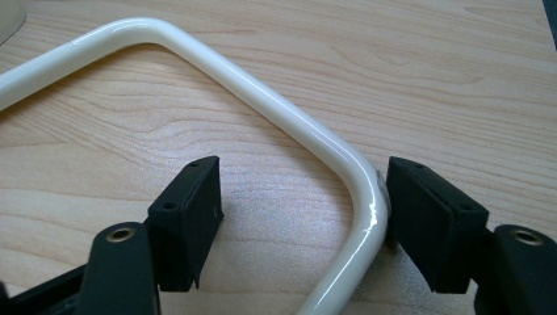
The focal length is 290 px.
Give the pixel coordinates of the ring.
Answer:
(263, 92)

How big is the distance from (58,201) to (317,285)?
0.102 metres

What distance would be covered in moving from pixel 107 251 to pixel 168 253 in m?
0.013

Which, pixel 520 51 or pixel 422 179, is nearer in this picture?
pixel 422 179

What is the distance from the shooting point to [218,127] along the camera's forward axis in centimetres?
12.7

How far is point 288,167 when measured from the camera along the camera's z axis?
11.8cm

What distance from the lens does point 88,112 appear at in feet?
0.432

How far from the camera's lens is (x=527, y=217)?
0.352ft

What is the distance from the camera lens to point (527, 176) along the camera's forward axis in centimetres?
11.6

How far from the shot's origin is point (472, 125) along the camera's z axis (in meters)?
0.129

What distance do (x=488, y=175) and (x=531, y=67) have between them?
78mm

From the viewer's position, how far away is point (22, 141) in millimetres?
123

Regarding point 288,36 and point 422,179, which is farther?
point 288,36

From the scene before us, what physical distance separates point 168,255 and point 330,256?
0.057 metres

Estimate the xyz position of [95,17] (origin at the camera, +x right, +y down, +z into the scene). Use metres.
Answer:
(-0.108, -0.083, 0.168)

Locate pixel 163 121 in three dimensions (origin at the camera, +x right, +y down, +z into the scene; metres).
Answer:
(-0.052, -0.016, 0.129)

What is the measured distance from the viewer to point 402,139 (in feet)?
0.409

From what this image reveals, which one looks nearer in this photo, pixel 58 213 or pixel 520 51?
pixel 58 213
